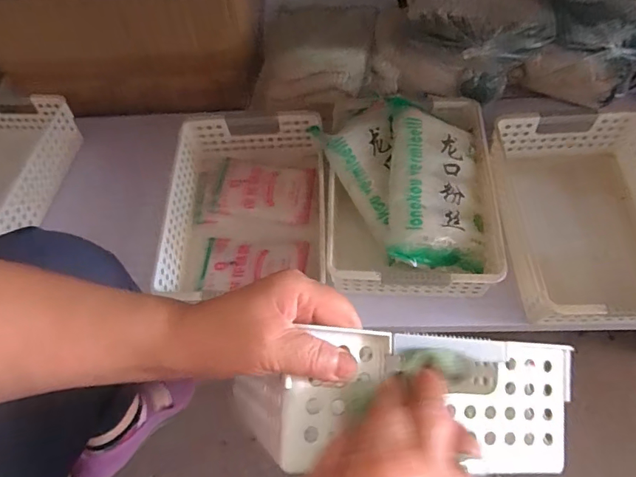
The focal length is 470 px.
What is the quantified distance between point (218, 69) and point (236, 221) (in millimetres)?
257

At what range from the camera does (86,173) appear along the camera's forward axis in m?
0.78

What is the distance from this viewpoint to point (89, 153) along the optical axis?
804 mm

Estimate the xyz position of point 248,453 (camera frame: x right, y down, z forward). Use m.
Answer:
(-0.104, 0.322, 0.697)

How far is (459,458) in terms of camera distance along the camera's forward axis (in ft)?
0.74

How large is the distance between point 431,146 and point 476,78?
0.20 meters

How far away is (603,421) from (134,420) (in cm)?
67.3

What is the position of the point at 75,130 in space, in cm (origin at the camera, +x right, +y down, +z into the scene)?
(-40.5, -18.1, 78.0)

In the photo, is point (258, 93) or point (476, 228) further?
point (258, 93)

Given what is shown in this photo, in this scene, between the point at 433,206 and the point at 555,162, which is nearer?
the point at 433,206

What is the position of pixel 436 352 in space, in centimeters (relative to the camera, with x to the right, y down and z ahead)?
(6.8, 6.6, 26.9)

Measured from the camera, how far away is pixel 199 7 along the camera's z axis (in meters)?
0.66

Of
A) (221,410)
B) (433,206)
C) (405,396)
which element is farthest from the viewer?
(221,410)

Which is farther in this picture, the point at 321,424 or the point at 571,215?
the point at 571,215

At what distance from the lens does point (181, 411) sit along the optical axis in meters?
0.72

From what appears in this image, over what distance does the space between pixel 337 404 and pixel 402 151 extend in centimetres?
40.5

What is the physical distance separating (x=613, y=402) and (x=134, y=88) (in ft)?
2.98

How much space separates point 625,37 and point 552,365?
57.2 centimetres

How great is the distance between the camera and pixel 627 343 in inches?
29.06

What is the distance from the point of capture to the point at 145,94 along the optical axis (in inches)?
31.03

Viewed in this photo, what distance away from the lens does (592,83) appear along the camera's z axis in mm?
698

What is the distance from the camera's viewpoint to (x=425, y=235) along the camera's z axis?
0.56 meters

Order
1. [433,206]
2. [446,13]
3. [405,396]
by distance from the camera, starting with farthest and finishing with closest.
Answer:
[446,13] > [433,206] > [405,396]
